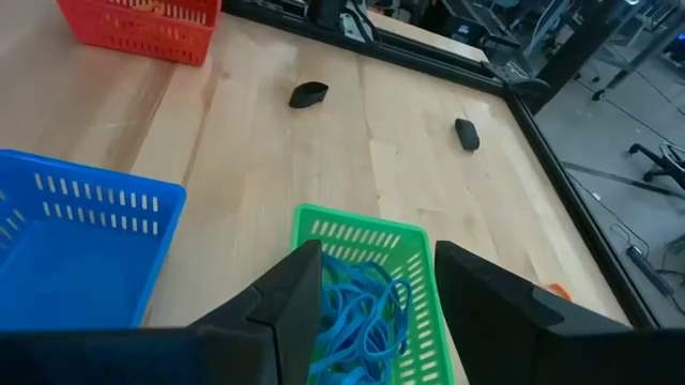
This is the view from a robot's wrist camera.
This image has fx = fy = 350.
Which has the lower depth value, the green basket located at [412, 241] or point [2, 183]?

Point [2, 183]

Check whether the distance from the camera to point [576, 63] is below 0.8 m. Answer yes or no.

No

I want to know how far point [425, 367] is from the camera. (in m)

0.239 m

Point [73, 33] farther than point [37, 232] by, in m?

0.131 m

